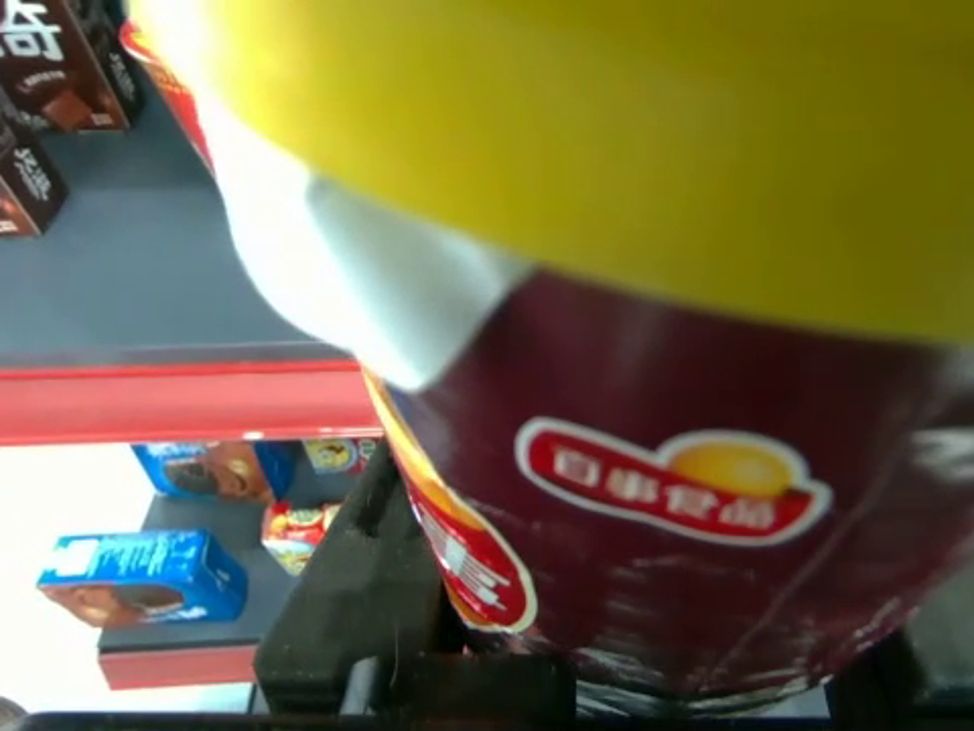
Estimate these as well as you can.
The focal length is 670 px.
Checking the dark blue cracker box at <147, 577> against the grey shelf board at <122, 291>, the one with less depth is the grey shelf board.
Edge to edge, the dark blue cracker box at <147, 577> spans eighty-five millimetres.
